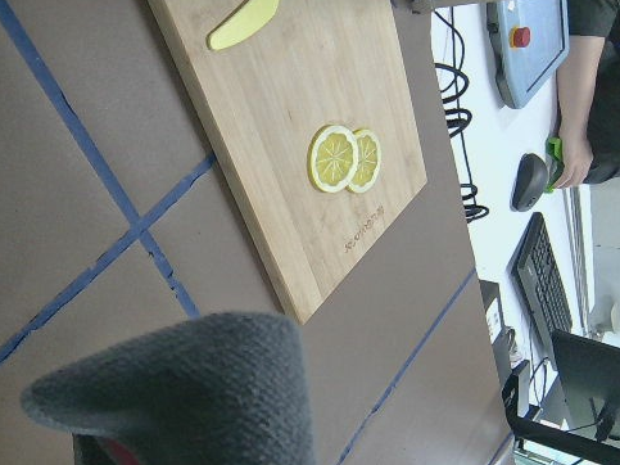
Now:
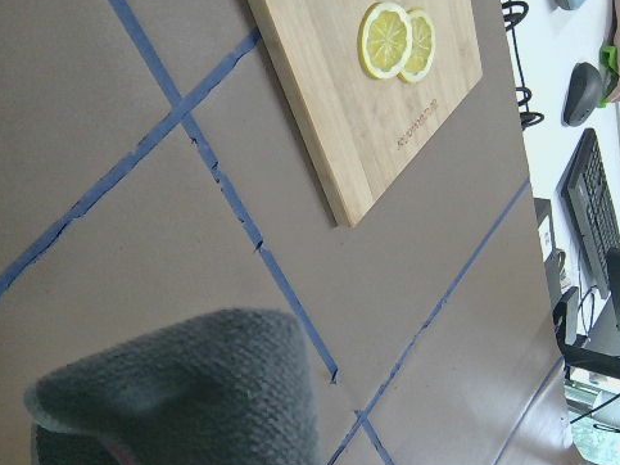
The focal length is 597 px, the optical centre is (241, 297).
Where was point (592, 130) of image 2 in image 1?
[540, 214]
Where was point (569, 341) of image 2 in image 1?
[521, 412]
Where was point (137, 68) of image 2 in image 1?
[99, 194]
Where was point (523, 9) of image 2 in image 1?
[467, 116]
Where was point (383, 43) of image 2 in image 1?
[331, 160]
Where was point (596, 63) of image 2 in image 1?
[542, 154]
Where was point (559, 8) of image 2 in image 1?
[505, 106]
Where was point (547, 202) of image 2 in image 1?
[495, 285]
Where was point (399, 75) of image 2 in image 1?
[347, 187]
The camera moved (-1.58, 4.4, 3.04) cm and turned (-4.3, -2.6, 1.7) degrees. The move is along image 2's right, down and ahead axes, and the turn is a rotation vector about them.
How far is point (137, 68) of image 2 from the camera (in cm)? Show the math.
Same point in image 1: (99, 194)
Lens distortion: small
With the camera's turn undone = (99, 194) rotated by (4.3, 2.6, -1.7) degrees = (122, 152)
Parallax in y = 152 - 68 = 84 px
Pixels from centre = 152 - 297 = -145 px
Depth = (focal length * move down - pixels from centre * move ahead) / parallax = (597 * 4.4 - (-145) * 3.04) / 84 = (2626.8 - (-440.8)) / 84 = 3067.6 / 84 = 36.5 cm
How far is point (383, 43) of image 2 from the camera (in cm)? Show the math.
Same point in image 1: (331, 160)
Lens distortion: small
With the camera's turn undone = (331, 160) rotated by (4.3, 2.6, -1.7) degrees = (356, 108)
Parallax in y = 108 - 43 = 65 px
Pixels from centre = 108 - 297 = -189 px
Depth = (focal length * move down - pixels from centre * move ahead) / parallax = (597 * 4.4 - (-189) * 3.04) / 65 = (2626.8 - (-574.56)) / 65 = 3201.36 / 65 = 49.3 cm
